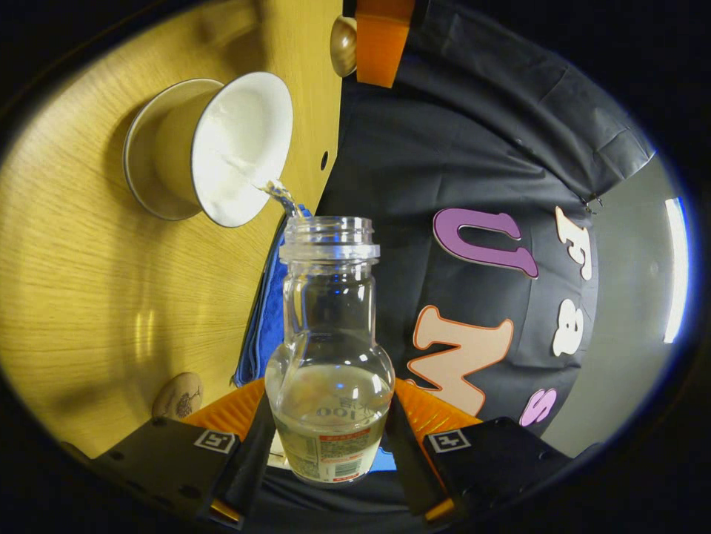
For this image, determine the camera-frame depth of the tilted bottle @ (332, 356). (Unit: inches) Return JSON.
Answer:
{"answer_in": 3.6}
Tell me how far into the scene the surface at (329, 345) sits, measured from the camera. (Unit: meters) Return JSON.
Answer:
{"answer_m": 0.094}
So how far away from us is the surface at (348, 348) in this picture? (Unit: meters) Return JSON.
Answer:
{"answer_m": 0.095}
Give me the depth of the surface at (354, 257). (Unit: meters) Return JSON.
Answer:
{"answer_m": 0.091}
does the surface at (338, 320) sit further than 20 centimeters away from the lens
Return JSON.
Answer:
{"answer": false}
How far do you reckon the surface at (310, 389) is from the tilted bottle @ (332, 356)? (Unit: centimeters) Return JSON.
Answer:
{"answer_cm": 1.9}
